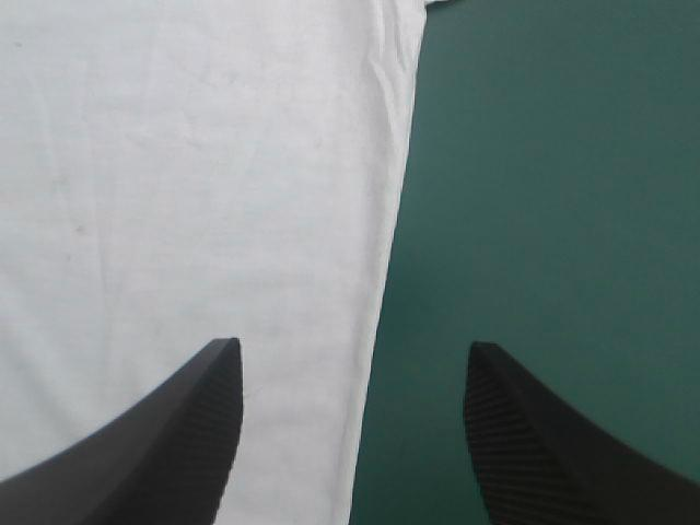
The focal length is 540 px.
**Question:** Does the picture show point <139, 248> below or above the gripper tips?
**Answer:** Point <139, 248> appears above the gripper tips in the picture.

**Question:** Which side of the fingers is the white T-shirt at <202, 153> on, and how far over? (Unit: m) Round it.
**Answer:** Roughly 0.07m to the left.

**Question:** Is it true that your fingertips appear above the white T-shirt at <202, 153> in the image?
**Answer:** No.

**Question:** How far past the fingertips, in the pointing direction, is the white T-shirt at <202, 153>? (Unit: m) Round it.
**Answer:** 0.16m in the pointing direction.

